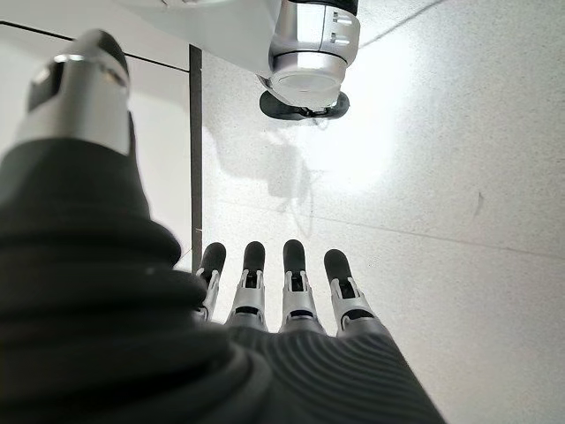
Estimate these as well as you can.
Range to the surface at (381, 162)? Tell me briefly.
About 619 mm.
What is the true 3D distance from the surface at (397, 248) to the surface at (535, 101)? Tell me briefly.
381 mm or so.
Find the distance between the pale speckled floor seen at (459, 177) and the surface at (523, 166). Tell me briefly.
Just about 110 mm.
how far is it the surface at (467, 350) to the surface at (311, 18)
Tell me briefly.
roughly 861 mm
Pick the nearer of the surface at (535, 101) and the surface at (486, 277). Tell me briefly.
The surface at (535, 101), by the look of it.
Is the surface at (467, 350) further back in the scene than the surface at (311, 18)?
yep
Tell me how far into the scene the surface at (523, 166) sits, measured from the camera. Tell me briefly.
I'd estimate 570 mm.
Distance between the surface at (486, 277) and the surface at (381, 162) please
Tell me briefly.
I'd say 363 mm.
